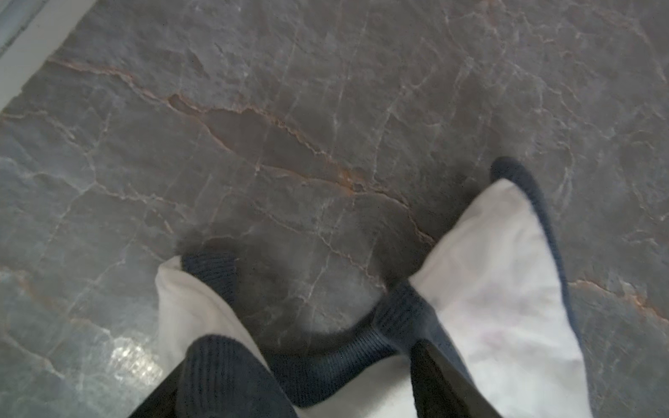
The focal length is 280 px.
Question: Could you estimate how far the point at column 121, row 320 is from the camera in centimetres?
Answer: About 10.0 centimeters.

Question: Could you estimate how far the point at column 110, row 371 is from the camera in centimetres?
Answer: About 10.2 centimeters.

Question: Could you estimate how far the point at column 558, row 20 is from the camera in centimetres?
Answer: About 12.2 centimeters.

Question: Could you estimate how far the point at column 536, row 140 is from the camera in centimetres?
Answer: About 12.8 centimeters.

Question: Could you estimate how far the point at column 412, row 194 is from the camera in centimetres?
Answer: About 11.8 centimeters.

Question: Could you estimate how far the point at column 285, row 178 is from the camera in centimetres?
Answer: About 10.6 centimeters.

